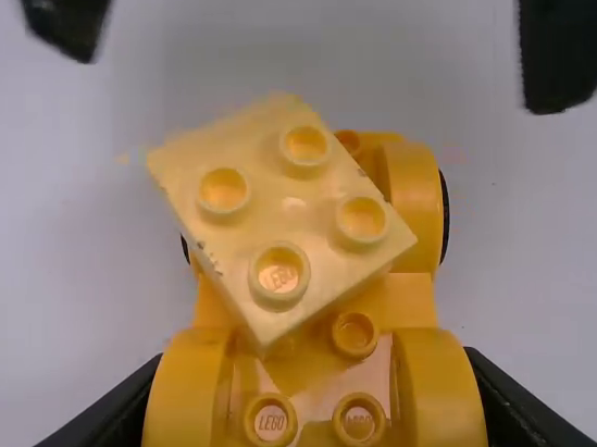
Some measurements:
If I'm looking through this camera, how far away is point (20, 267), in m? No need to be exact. 0.12
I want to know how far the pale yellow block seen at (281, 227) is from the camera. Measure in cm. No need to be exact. 7
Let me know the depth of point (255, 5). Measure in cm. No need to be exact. 17
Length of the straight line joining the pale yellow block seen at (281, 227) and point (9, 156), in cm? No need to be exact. 11
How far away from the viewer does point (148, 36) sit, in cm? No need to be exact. 16
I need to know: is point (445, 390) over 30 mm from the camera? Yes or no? yes
